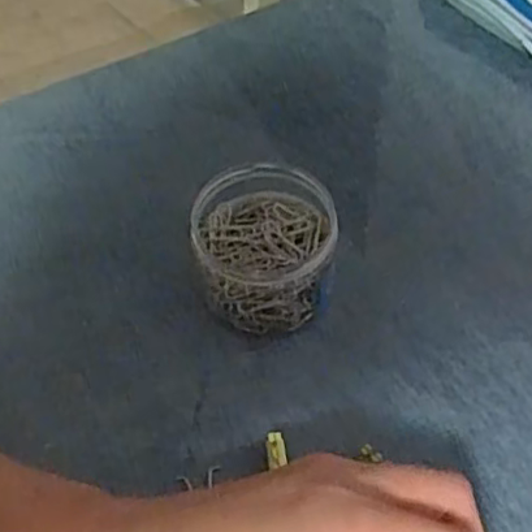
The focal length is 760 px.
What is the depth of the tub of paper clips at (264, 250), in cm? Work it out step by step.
Edge pixels: (264, 164), (264, 335)
Real size ≈ 8.5 cm
Size in pixels = 335 - 164 = 171 px
Depth = focal length * real size / size in pixels = 760 * 8.5 / 171 = 37.8 cm
